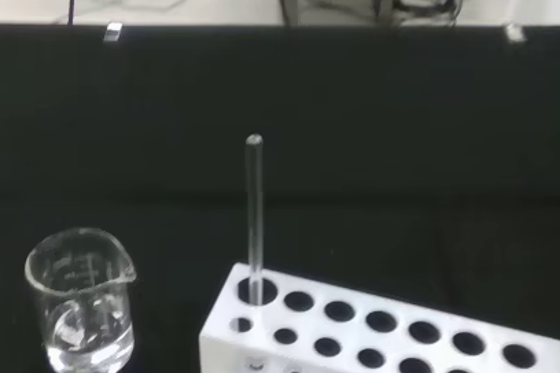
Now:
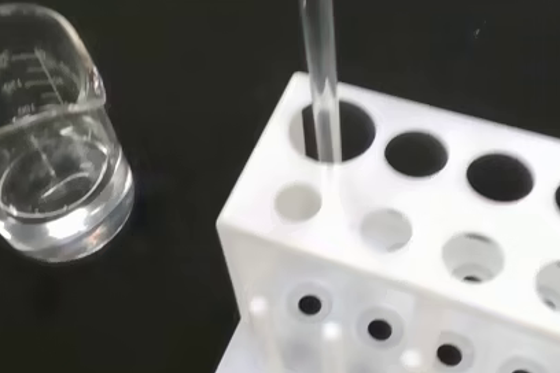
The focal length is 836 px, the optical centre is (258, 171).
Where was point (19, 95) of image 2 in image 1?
[72, 281]
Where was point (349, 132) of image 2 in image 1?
[265, 291]
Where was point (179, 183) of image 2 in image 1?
[160, 336]
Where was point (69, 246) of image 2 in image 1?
[98, 370]
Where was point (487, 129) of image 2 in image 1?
[334, 289]
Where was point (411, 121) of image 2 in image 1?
[296, 286]
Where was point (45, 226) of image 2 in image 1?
[88, 356]
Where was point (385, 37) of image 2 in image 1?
[279, 254]
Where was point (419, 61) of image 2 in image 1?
[300, 267]
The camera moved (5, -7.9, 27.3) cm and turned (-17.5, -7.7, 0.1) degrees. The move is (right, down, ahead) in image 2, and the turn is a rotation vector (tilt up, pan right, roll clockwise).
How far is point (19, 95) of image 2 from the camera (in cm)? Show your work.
In image 1: (72, 281)
Lens distortion: small
With the camera's turn undone = (72, 281) rotated by (17.5, 7.7, -0.1) degrees = (187, 24)
Parallax in x = 187 − 19 = 168 px
Pixels from centre = 187 − 258 = -71 px
Depth = (focal length × move right − pixels from centre × move ahead) / parallax = (836 × 5 − (-71) × 27.3) / 168 = (4180 − (-1938.3)) / 168 = 6118.3 / 168 = 36.4 cm
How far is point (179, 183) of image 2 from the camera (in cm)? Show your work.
In image 1: (160, 336)
Lens distortion: small
With the camera's turn undone = (160, 336) rotated by (17.5, 7.7, -0.1) degrees = (274, 78)
Parallax in y = 78 − 183 = -105 px
Pixels from centre = 78 − 171 = -93 px
Depth = (focal length × move down − pixels from centre × move ahead) / parallax = (836 × (-7.9) − (-93) × 27.3) / (-105) = (-6604.4 − (-2538.9)) / (-105) = -4065.5 / (-105) = 38.7 cm
